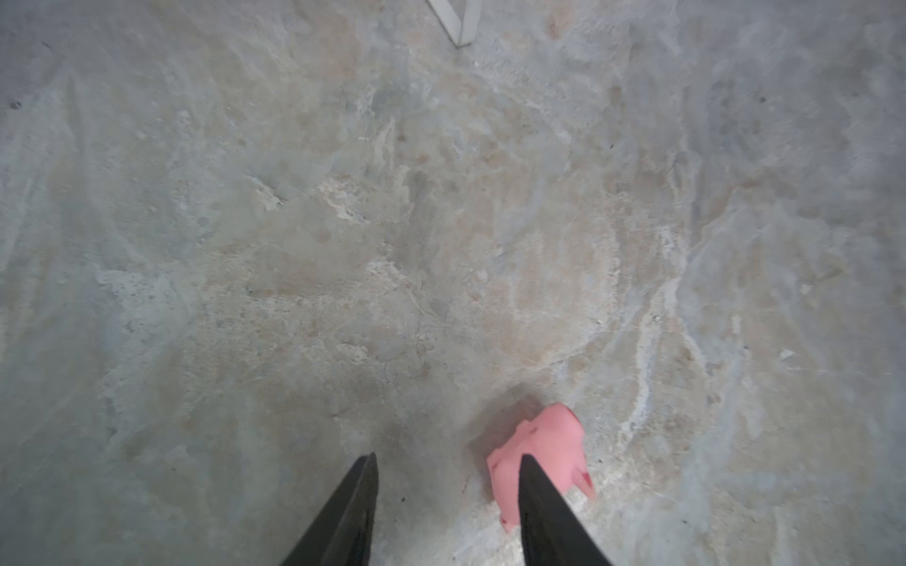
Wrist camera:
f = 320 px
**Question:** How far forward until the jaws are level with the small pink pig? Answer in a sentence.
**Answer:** The along-axis distance from the fingertips to the small pink pig works out to 2.6 cm.

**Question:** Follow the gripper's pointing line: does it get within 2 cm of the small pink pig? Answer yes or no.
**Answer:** no

